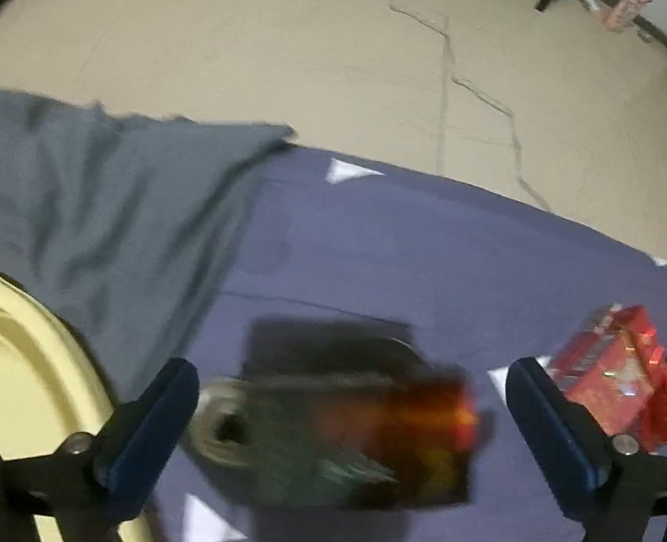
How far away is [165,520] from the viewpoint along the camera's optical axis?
0.188m

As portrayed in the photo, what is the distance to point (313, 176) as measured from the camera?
240 mm

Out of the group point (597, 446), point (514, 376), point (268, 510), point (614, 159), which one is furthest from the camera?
point (614, 159)

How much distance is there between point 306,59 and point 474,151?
44.8 centimetres

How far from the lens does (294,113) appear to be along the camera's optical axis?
0.776m

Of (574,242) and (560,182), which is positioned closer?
(574,242)

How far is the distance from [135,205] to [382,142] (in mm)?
667

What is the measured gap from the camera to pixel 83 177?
0.202 m

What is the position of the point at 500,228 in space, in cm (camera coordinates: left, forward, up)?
(-11.3, 24.8, 2.8)

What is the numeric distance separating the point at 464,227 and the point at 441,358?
0.086 meters

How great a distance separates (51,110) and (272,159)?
17.9 cm

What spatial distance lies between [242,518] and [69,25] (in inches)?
47.97

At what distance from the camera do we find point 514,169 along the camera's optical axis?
843 millimetres

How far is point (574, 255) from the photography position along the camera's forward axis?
0.252m

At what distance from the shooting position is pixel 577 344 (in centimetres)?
22.2

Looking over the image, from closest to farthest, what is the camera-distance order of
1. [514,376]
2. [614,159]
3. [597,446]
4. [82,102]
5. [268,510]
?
[597,446], [514,376], [268,510], [82,102], [614,159]

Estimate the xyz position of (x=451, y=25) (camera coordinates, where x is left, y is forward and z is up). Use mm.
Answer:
(-340, 939, 713)

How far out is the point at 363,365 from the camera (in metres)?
0.217

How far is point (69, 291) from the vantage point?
0.193 m

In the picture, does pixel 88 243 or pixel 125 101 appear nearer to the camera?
pixel 88 243

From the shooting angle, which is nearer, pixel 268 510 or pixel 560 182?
pixel 268 510

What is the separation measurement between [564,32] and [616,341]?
4.730ft

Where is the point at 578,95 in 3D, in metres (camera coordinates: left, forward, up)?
(-0.779, 0.976, 0.554)
